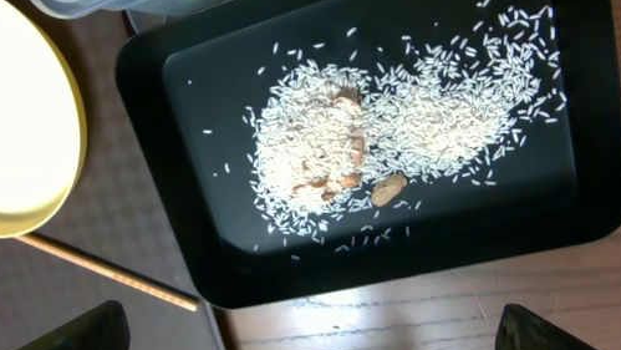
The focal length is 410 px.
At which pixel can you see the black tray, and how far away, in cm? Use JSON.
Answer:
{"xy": [162, 130], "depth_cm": 27.6}

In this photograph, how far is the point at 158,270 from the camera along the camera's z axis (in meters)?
0.32

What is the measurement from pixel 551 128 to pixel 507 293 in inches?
4.63

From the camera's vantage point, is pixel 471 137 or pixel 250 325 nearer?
pixel 471 137

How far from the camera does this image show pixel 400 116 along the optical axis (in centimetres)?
26.3

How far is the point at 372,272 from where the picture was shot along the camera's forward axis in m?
0.27

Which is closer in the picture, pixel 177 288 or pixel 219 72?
pixel 219 72

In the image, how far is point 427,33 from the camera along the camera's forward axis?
25.0cm

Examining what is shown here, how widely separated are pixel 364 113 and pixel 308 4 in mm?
77

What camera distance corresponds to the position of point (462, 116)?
25.8 centimetres

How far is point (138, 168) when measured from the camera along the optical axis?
30.1 cm

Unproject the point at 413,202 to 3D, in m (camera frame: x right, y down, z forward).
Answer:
(0.070, 0.019, 0.276)

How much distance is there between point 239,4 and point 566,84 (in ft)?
0.66

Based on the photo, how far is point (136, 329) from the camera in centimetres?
33.7

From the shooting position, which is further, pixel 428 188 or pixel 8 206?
pixel 8 206

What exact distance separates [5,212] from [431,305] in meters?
0.35

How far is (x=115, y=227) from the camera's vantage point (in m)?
0.32

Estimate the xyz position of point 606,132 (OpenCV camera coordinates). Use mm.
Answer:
(166, -24, 226)
